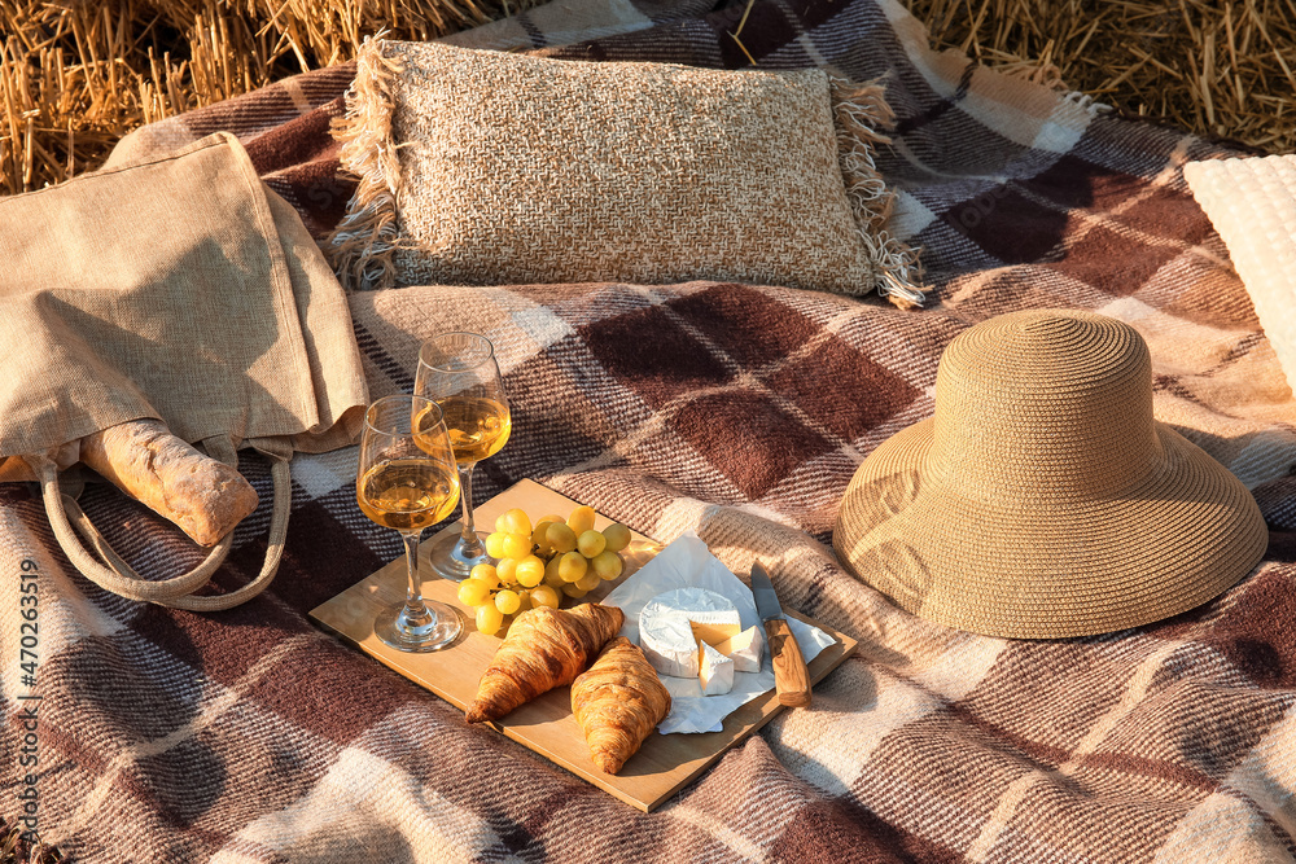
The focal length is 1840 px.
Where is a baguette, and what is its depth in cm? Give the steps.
Location: (171, 478)
Edges: (87, 435), (243, 517)
Apparent size = √((243 − 87)² + (517 − 435)²) = 176 px
Real size ≈ 14.7 cm
Distance from the camera = focal length × real size / apparent size = 1840 × 14.7 / 176 = 153.7 cm
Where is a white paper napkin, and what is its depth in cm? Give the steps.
Location: (721, 580)
Edges: (659, 552), (744, 702)
Apparent size = √((744 − 659)² + (702 − 552)²) = 172 px
Real size ≈ 13.9 cm
Distance from the camera = focal length × real size / apparent size = 1840 × 13.9 / 172 = 148.7 cm
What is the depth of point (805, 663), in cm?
143.7
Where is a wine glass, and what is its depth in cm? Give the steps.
Location: (410, 507)
Edges: (399, 395), (420, 652)
Apparent size = √((420 − 399)² + (652 − 395)²) = 258 px
Real size ≈ 18.9 cm
Distance from the camera = focal length × real size / apparent size = 1840 × 18.9 / 258 = 134.8 cm
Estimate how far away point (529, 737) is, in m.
1.373
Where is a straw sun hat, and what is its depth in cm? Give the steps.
Location: (1046, 492)
Edges: (852, 485), (1252, 500)
Apparent size = √((1252 − 852)² + (500 − 485)²) = 400 px
Real size ≈ 32.8 cm
Distance from the camera = focal length × real size / apparent size = 1840 × 32.8 / 400 = 150.9 cm
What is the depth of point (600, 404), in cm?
177.3
